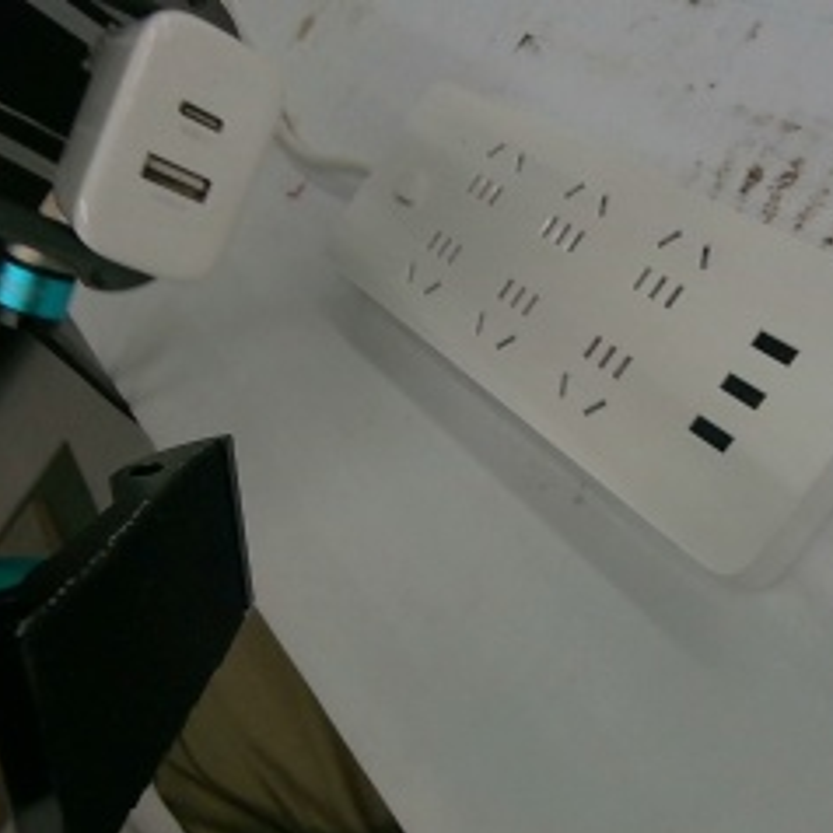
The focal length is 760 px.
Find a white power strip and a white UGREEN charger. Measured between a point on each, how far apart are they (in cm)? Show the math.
White power strip: pixel (712, 358), depth ≈ 20.7 cm
White UGREEN charger: pixel (180, 110), depth ≈ 14.5 cm
Difference across the image ≈ 12.6 cm
Depth difference = 20.7 - 14.5 = 6.2 cm
Total distance = √(difference across the image² + depth difference²) = √(12.6² + 6.2²) = 14.0 cm
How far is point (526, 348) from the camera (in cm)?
24.2
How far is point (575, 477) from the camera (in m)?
0.25
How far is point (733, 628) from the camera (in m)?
0.21
